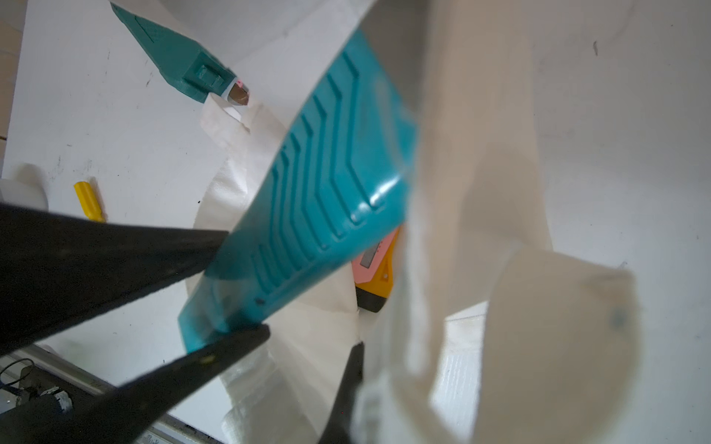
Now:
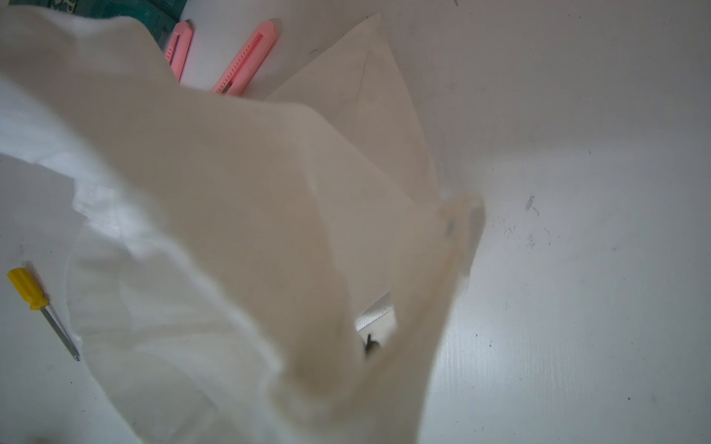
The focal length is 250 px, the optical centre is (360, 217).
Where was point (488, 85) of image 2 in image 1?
[609, 141]
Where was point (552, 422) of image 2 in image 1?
out of view
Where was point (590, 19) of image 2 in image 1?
out of view
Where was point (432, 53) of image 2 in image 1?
[559, 94]
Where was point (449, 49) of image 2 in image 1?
[577, 94]
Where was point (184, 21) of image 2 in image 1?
out of view
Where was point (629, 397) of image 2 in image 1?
out of view
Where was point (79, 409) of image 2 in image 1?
[115, 331]
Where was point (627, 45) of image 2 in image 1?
out of view
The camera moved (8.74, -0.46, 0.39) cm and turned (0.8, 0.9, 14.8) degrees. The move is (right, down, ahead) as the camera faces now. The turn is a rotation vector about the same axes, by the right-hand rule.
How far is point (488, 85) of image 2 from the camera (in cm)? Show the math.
In image 1: (609, 141)
Lens distortion: small, but non-square pixels can throw off triangulation
Depth by eye ~ 24.1 cm
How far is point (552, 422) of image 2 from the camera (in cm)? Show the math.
In image 1: out of view, so can't triangulate
Depth by eye ~ 23.4 cm
